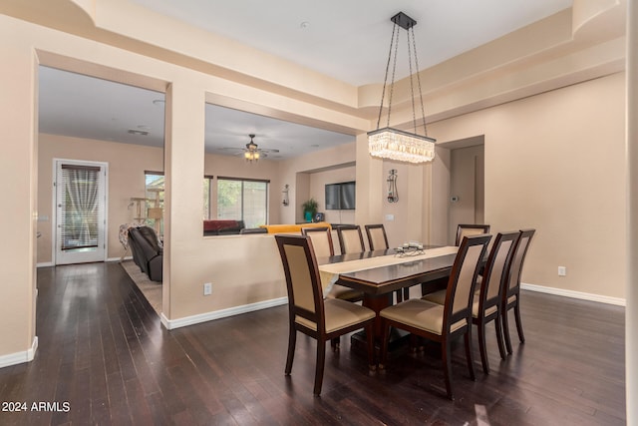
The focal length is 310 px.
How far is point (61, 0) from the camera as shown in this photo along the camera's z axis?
2.25 metres

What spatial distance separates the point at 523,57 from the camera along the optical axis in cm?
335

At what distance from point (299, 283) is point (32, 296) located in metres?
2.24

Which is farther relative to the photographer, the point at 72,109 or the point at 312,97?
the point at 72,109

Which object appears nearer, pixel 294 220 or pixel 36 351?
pixel 36 351

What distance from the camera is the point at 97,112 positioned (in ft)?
17.3

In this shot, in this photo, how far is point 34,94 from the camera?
254cm

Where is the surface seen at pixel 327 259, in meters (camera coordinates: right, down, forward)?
(0.08, 0.44, 2.89)

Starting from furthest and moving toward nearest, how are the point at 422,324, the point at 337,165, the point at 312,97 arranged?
the point at 337,165
the point at 312,97
the point at 422,324

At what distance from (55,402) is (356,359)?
6.68 feet

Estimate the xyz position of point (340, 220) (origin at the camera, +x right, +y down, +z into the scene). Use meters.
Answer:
(0.62, 0.23, 8.83)

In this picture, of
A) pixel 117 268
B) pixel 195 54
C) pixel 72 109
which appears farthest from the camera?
pixel 117 268

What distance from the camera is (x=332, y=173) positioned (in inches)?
362

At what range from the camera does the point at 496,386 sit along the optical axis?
6.84 ft

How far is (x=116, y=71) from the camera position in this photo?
2.89m

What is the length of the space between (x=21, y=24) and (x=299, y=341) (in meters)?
3.49

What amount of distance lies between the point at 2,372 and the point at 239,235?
7.14ft

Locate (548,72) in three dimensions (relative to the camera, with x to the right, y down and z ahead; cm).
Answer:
(271, -166, 362)

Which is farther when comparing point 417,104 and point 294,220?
point 294,220

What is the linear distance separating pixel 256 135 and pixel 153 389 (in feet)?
18.8

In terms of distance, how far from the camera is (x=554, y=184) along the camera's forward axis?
4191 mm

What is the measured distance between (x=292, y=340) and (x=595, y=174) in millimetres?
4201

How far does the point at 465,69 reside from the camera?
3.82 metres
